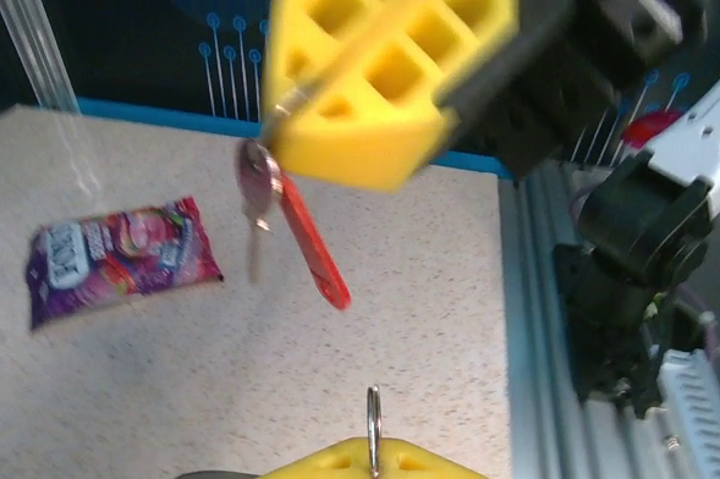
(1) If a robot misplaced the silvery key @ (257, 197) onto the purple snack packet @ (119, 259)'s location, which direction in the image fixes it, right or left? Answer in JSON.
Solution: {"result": "right"}
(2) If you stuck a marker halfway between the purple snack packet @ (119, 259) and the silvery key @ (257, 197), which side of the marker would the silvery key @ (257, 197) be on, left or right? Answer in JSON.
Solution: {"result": "right"}
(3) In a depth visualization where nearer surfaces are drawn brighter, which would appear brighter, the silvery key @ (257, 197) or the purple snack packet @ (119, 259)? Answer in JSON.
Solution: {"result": "the silvery key"}
